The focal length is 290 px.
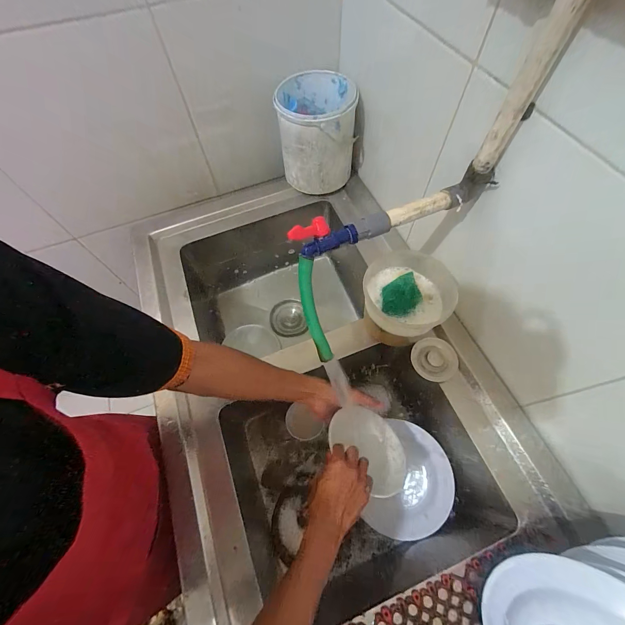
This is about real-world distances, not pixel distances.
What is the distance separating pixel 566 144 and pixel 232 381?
0.524 metres

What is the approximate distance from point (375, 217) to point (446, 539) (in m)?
0.625

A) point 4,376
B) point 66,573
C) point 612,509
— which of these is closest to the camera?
point 4,376

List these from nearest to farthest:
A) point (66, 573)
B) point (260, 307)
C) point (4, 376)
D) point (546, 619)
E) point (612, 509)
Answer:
point (4, 376), point (66, 573), point (546, 619), point (612, 509), point (260, 307)

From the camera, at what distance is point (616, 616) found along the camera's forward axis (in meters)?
0.297

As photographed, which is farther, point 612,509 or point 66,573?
point 612,509

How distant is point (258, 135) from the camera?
768 mm

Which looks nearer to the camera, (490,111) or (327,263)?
(490,111)

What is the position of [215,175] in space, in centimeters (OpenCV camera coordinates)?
(-26.4, -37.3, 80.0)

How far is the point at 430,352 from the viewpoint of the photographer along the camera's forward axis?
0.559 m

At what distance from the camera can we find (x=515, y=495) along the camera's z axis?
469 mm

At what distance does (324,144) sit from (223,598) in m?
0.814

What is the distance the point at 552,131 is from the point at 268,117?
616mm

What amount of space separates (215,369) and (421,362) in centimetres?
37.1

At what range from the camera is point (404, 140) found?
70.3cm

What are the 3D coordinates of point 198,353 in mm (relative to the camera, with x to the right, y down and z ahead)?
(-158, 57, 407)

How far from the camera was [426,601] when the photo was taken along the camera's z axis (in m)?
0.413

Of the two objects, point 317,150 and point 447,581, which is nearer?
point 447,581

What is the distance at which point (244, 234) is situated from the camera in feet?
2.534

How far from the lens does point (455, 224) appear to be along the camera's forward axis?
51.1 centimetres

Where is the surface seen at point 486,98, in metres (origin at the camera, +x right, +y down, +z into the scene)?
(0.226, -0.279, 0.382)

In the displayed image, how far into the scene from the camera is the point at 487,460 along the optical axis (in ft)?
1.611

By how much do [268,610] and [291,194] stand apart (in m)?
0.779
